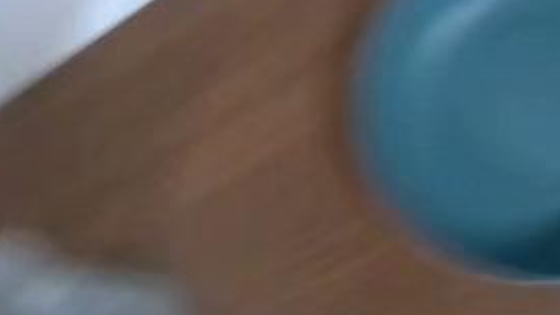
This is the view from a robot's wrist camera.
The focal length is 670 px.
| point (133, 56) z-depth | 20.0in |
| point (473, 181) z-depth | 15.2in |
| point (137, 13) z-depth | 20.2in |
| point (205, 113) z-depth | 18.7in |
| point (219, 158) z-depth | 18.3in |
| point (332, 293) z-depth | 16.4in |
